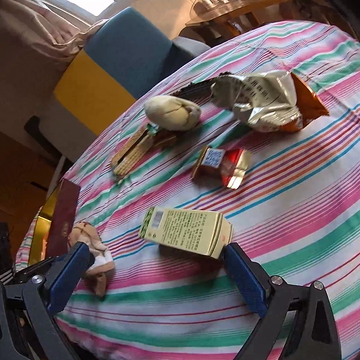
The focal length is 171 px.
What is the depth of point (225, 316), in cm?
9.0
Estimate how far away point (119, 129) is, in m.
0.402
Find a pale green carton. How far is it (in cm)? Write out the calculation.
Position in the image: (184, 231)
Edges: (181, 250), (192, 210)
Size in the image = √((192 - 181)² + (250 - 210)²) = 41 px
True size ≈ 3.0 cm
Depth = focal length · true size / size in the image = 171 · 3.0 / 41 = 12.5 cm
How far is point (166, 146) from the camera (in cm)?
23.5
